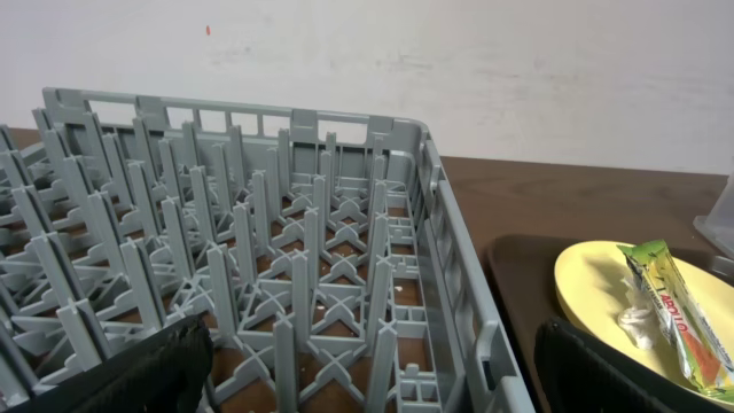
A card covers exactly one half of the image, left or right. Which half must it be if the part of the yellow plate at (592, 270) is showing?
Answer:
left
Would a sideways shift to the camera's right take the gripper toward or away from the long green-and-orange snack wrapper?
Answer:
toward
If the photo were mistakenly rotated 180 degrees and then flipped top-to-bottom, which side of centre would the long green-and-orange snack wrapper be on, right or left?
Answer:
left
